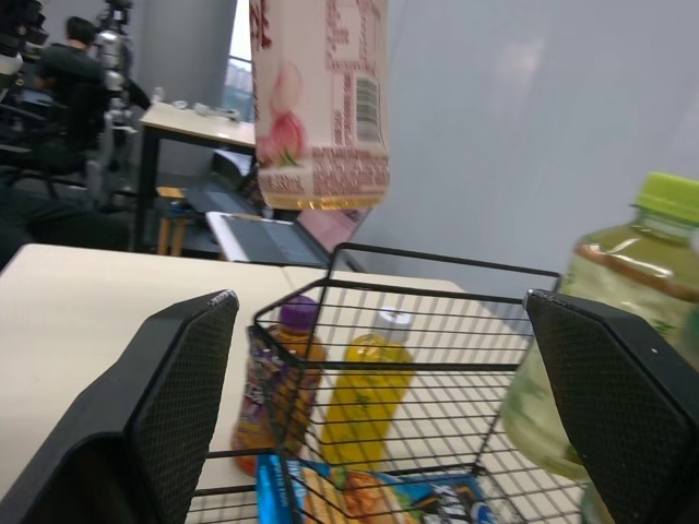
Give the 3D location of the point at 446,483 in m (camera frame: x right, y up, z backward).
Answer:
(0.068, -0.155, -0.301)

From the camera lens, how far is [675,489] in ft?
0.20

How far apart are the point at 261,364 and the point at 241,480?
0.10 m

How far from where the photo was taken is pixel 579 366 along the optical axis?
81mm

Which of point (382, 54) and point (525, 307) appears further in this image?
point (382, 54)

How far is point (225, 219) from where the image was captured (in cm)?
129.9

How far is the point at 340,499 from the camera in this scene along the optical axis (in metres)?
0.26

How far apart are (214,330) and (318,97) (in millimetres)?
123

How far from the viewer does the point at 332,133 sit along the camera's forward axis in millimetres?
179

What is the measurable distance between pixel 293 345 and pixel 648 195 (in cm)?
23.1

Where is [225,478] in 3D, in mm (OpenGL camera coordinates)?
(-99, -169, -335)

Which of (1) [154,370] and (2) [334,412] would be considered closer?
(1) [154,370]

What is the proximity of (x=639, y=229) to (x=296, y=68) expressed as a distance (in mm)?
166

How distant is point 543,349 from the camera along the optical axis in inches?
3.84

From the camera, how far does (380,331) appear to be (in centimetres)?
32.1

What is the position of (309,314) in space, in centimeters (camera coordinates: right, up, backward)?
(-3.0, -3.7, -31.0)

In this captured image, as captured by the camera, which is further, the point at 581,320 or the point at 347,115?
the point at 347,115

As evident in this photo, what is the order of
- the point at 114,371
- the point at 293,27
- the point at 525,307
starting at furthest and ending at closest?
1. the point at 293,27
2. the point at 525,307
3. the point at 114,371

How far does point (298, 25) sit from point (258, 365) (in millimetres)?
231

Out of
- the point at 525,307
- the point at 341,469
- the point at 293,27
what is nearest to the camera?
the point at 525,307

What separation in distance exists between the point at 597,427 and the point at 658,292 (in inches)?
5.05

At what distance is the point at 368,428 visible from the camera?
343 mm

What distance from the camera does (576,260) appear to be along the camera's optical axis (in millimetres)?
202
